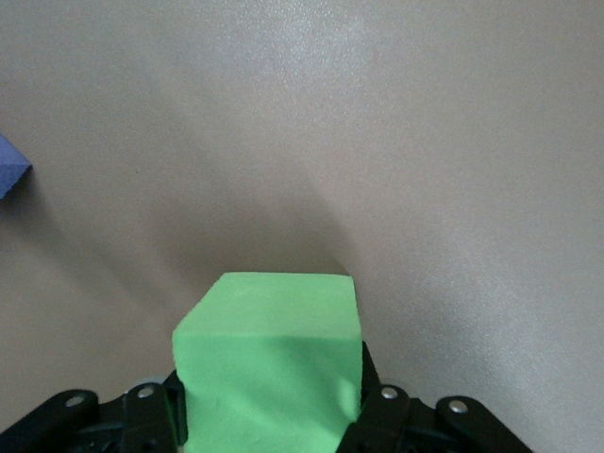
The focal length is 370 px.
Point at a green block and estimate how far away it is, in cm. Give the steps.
Position in the image: (269, 346)
Opposite edges: (176, 362), (360, 362)
Apparent size = 360 - 176 = 184 px
Actual size ~ 5.9 cm
Depth = focal length * actual size / apparent size = 370 * 5.9 / 184 = 11.9 cm
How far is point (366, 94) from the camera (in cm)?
15.1
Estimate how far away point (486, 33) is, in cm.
14.4
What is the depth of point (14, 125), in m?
0.162
